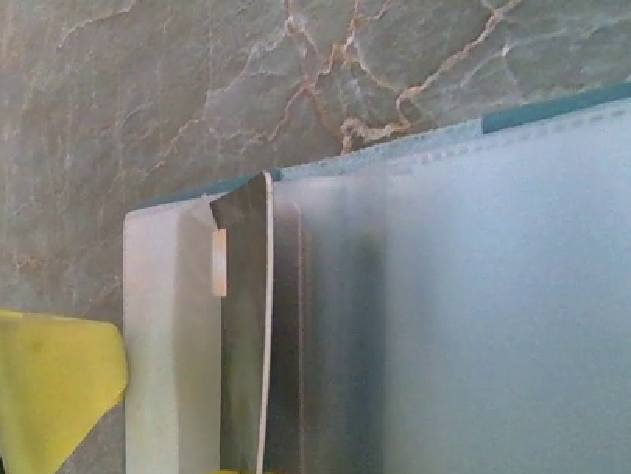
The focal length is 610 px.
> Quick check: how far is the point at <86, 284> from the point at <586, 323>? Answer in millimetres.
I get 146 millimetres.
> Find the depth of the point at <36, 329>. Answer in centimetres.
It's roughly 10.9 centimetres from the lens.
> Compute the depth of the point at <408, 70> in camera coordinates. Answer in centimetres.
About 10.1 centimetres from the camera.
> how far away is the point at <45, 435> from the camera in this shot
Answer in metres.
Depth: 0.107 metres.
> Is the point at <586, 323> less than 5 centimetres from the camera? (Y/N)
N
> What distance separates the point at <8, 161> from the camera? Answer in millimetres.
Roughly 241 millimetres.
